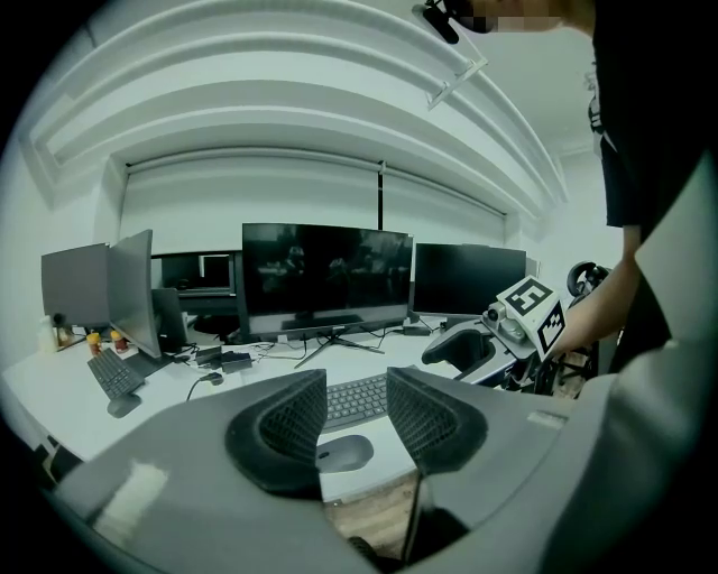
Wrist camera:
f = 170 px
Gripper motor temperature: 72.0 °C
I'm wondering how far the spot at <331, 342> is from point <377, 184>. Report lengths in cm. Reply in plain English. The spot at <331, 342> lies at a distance from point <377, 184> of about 102.5 cm.
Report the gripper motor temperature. The gripper motor temperature is 72.0 °C.
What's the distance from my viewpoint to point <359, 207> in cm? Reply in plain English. Seen from the camera, point <359, 207> lies at a depth of 102.7 cm.
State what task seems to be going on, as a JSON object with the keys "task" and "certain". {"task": "using hand-held grippers over a computer desk, possibly to handle the keyboard or mouse", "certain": false}
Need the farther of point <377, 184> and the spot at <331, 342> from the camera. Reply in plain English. Of point <377, 184> and the spot at <331, 342>, the more distant from the viewpoint is point <377, 184>.
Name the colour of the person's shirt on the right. Black
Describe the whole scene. A wide fisheye view shows a white desk holding several dark monitors, keyboards, mice and cables in a pale room with covered windows. Gripper jaws with dark textured pads frame the lower part of the view. On the right, a person in dark clothing has an arm near a second gripper-like device carrying black and white square markers.
